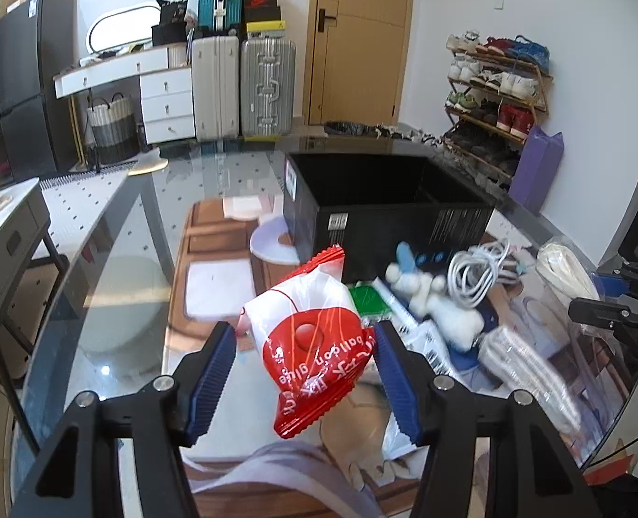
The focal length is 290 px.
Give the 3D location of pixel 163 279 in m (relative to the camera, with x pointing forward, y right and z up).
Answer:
(0.224, -0.135, -0.019)

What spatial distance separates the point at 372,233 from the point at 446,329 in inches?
3.56

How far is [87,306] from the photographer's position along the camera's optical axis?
18.8 centimetres

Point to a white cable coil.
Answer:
[479,274]

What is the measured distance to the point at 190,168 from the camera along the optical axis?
0.43m

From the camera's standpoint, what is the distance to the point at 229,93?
1.52m

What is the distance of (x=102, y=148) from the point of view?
1429mm

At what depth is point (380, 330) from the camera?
110 mm

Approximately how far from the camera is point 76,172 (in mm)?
1401

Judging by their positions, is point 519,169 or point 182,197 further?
point 519,169

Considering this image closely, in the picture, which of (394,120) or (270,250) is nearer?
(270,250)

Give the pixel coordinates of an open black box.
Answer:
(381, 204)

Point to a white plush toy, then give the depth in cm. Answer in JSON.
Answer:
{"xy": [437, 302], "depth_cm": 20.5}

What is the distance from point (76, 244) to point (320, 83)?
2.12 meters

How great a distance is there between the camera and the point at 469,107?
1.42 meters

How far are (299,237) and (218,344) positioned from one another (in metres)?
0.15

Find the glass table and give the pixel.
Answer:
[120, 269]

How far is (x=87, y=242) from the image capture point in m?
0.25

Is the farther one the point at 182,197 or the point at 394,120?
the point at 394,120

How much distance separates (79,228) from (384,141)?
1286 mm

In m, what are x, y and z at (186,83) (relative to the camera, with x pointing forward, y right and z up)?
(1.395, -0.811, 1.090)

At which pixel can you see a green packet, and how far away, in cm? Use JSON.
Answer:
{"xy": [370, 304], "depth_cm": 21.1}

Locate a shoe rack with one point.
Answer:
(493, 97)
